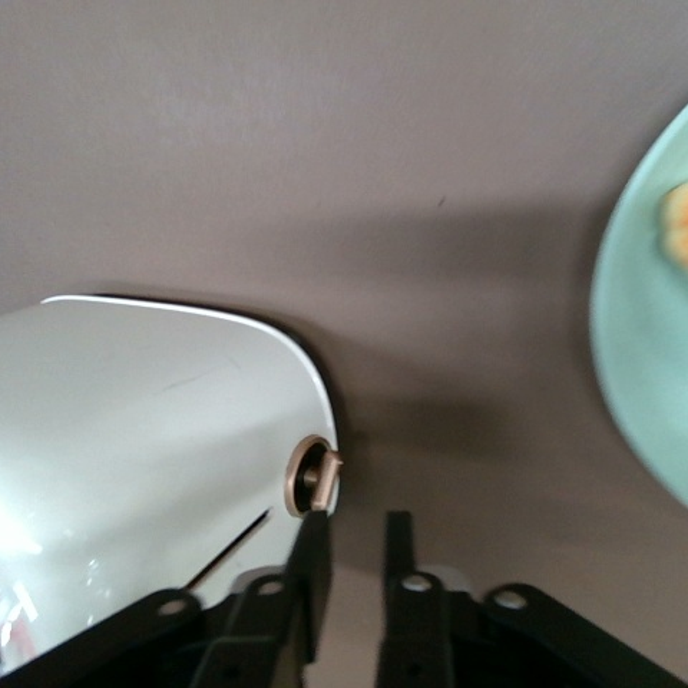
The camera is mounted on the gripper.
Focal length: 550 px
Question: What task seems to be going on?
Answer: Possibly operating the white appliance's knob or lever

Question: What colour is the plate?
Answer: The plate is light mint green.

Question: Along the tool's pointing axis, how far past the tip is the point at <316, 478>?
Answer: 4.2 in

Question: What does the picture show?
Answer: A black two-fingered gripper is above a brownish-grey surface, near a shiny white appliance-like object with a copper-coloured knob and a light green plate holding a piece of food.

